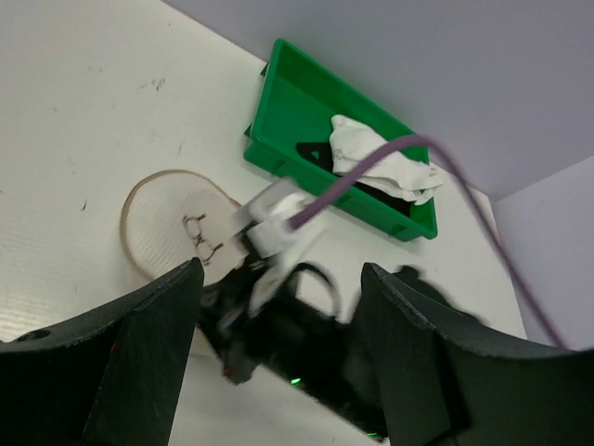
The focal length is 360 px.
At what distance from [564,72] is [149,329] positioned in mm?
826

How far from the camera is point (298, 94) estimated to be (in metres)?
0.668

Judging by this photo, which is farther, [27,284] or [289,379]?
[27,284]

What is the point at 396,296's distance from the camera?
0.339ft

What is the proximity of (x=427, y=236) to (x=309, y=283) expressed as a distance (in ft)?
0.827

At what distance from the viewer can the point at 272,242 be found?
20.6 cm

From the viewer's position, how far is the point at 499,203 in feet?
3.267

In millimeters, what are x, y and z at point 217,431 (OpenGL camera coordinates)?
(-79, -209, -366)

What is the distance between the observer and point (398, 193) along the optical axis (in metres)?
0.635

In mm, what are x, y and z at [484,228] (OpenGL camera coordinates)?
(469, -7, -894)

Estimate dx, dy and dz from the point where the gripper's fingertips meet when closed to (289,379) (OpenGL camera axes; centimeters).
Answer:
(0.1, -8.8, -10.0)

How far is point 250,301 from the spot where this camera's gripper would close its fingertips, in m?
0.099

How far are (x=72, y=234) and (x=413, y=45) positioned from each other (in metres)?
0.594

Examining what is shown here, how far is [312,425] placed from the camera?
0.427m

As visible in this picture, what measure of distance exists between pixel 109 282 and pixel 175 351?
288 millimetres

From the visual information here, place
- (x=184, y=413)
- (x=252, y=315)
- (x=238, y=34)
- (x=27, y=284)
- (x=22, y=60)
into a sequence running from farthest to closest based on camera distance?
(x=238, y=34)
(x=22, y=60)
(x=184, y=413)
(x=27, y=284)
(x=252, y=315)

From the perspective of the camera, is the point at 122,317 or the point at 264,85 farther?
the point at 264,85

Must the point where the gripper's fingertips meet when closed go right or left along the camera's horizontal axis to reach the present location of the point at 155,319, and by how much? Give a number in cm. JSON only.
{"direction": "left", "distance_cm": 3.4}

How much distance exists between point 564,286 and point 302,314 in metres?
0.811

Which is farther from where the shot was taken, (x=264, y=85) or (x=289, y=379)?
(x=264, y=85)

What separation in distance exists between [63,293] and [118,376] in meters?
0.314

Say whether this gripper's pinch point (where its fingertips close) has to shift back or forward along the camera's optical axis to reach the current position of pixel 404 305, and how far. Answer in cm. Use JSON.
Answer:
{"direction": "back", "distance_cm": 5.3}

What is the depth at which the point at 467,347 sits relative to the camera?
0.209ft

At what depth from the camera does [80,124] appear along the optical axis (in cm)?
41.4

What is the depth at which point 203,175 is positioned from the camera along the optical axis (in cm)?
48.1

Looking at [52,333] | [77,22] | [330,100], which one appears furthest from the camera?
[330,100]

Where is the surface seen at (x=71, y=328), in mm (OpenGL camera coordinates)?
(-50, -23, -80)
